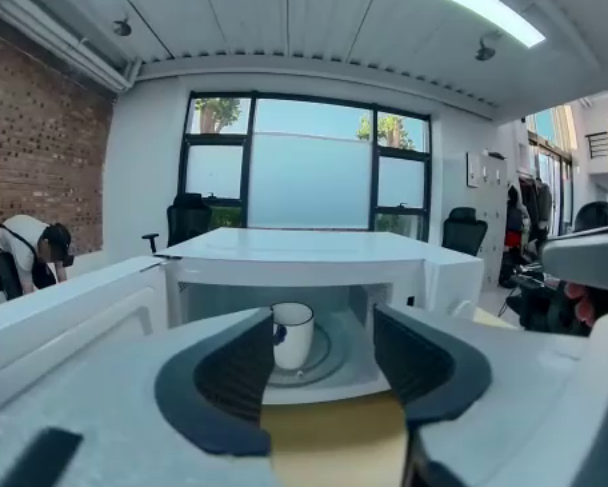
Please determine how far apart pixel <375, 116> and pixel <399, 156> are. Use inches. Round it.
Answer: 25 in
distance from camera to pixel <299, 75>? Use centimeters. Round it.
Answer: 191 cm
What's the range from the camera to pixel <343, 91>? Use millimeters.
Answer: 2040 mm
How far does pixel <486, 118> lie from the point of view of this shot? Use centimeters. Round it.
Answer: 204 cm
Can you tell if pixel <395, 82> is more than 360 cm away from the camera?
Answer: Nope
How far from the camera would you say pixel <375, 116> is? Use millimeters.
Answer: 2250 mm
